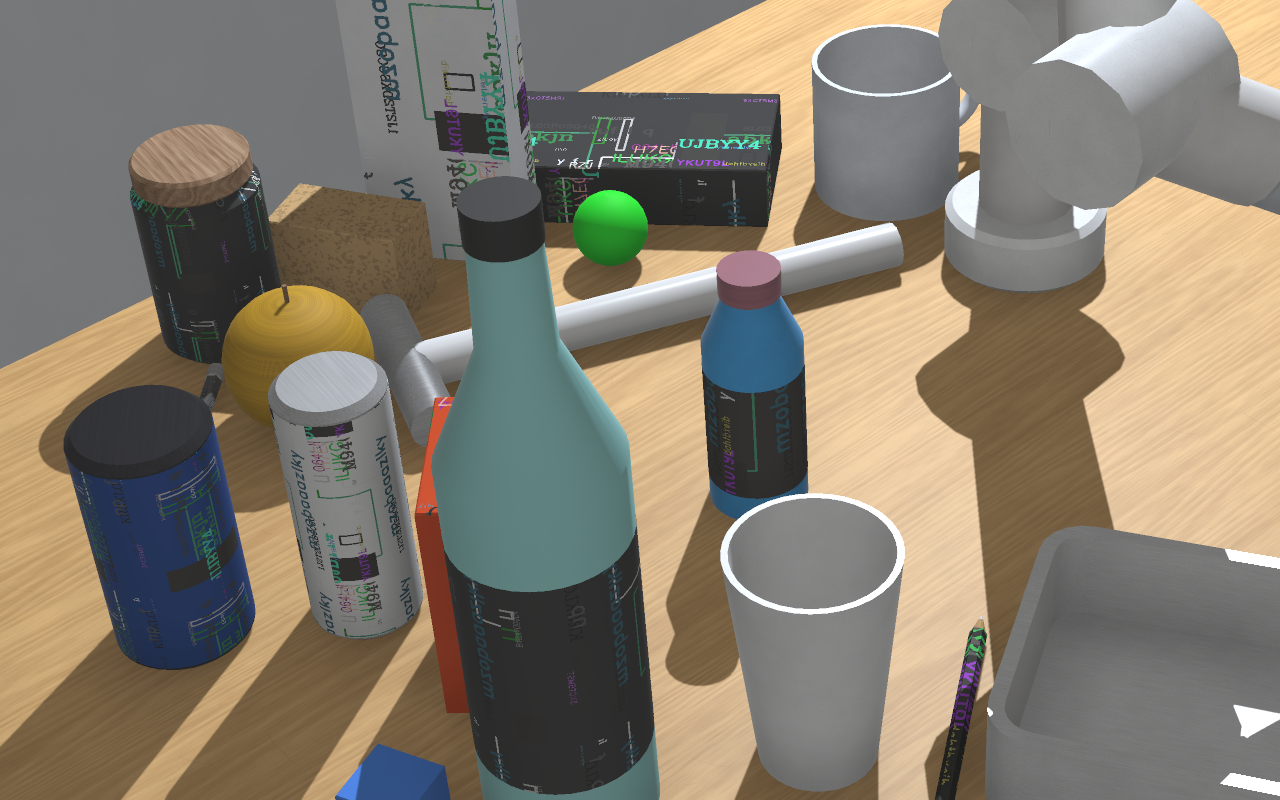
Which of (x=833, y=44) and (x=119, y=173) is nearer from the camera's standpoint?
(x=833, y=44)

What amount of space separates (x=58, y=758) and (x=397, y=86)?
428mm

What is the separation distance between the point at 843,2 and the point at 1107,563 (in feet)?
2.047

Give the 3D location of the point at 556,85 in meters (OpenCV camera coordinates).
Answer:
(-0.062, -0.232, 1.705)

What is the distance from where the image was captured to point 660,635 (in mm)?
1068

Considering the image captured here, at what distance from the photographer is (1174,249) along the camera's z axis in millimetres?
1292

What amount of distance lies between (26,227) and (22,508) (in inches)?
12.92

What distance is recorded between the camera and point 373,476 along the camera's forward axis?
1024 millimetres

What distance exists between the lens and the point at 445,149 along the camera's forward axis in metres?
1.287

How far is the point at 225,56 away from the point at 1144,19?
726 millimetres

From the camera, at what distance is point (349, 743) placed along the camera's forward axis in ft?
3.366

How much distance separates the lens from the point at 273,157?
1.558 meters

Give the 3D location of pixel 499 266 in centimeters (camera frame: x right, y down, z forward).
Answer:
(-4.9, -4.7, 81.2)

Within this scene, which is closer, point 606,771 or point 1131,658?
point 606,771

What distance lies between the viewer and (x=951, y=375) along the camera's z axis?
1.212m

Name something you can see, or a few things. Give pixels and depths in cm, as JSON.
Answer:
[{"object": "can", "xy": [347, 493], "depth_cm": 102.2}, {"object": "ball", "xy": [610, 228], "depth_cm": 128.8}]

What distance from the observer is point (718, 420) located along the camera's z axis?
110.0cm
